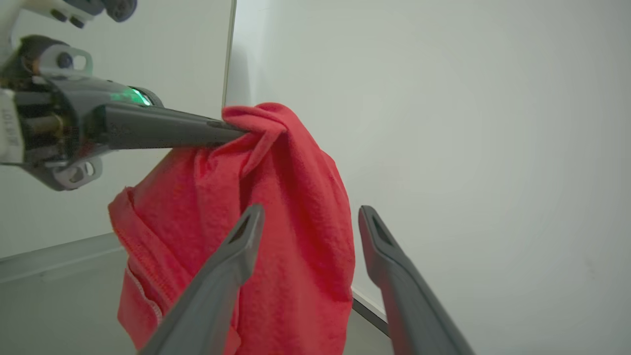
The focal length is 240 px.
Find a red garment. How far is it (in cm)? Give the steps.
Location: (174, 215)
Endpoints: (123, 244), (350, 224)
Span in the image = sqrt((350 - 123)**2 + (244 - 224)**2) = 228 px
Actual span ~ 13.3 cm
Distance = focal length * actual span / span in the image = 240 * 13.3 / 228 = 14.0 cm
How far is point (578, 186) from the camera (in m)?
0.398
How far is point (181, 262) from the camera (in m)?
0.133
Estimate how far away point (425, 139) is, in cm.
56.4
